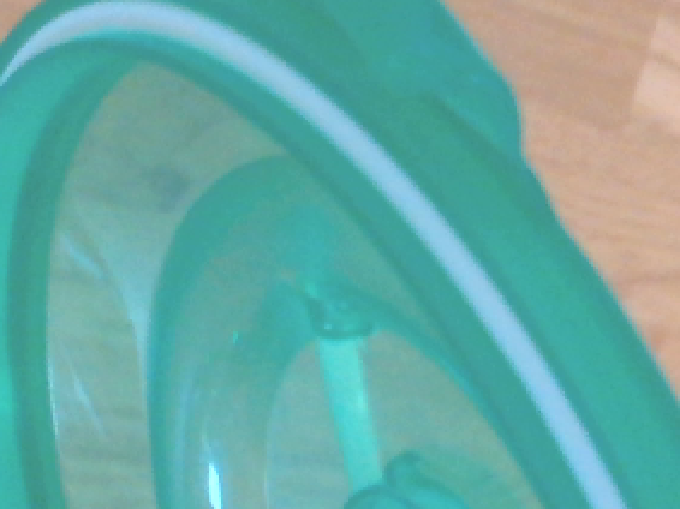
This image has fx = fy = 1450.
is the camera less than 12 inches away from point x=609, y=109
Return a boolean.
False
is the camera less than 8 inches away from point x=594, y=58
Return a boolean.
False
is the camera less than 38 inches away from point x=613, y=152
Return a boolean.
True
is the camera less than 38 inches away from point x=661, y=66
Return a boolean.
True
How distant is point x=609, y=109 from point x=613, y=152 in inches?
~0.6 inches.
